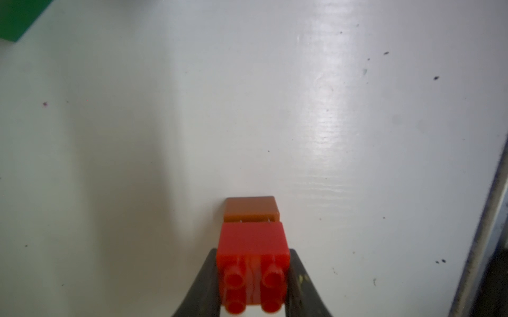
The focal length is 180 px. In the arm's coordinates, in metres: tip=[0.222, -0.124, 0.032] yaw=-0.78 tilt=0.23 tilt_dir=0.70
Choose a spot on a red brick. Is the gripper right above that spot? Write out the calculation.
Red brick: pixel (252, 241)
Where the gripper would land: (253, 257)
Offset right in the image ≈ 0.000 m
Offset up in the image ≈ 0.018 m
Image right, in the arm's axes = (cos(yaw), sin(yaw)) = (cos(-0.78), sin(-0.78)) = (0.711, -0.703)
Image up, in the arm's axes = (-sin(yaw), cos(yaw)) = (0.703, 0.711)
Move = offset right × image right + offset up × image up = 0.000 × (0.711, -0.703) + 0.018 × (0.703, 0.711) = (0.013, 0.013) m
New position = tip + move = (0.222, -0.124) + (0.013, 0.013) = (0.235, -0.111) m
Length of the move = √(0.013² + 0.013²) = 0.018 m
Lined up (within 0.02 m)? 0.018 < 0.02, so yes
